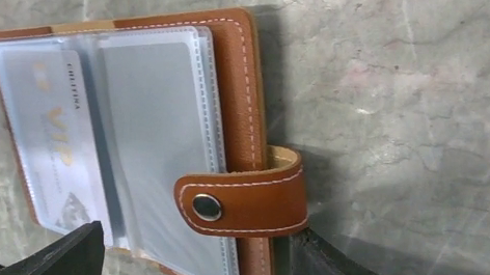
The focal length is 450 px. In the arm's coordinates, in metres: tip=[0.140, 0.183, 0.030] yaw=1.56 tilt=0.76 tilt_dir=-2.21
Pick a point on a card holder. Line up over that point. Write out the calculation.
Card holder: at (151, 82)
Going straight down, the gripper lands at: (195, 232)
Offset right in the picture ≈ -0.024 m
Offset up in the picture ≈ 0.045 m
Picture right, in the arm's axes = (cos(yaw), sin(yaw)) = (cos(1.56), sin(1.56)) = (0.011, 1.000)
Picture up, in the arm's axes = (-sin(yaw), cos(yaw)) = (-1.000, 0.011)
Move = offset right * picture right + offset up * picture up = -0.024 * (0.011, 1.000) + 0.045 * (-1.000, 0.011) = (-0.045, -0.024) m
Goal = tip + move = (0.140, 0.183) + (-0.045, -0.024) = (0.095, 0.159) m
Length of the move = sqrt((-0.045)^2 + (-0.024)^2) = 0.051 m
Lined up before moving (within 0.02 m)? 0.051 >= 0.02, so no
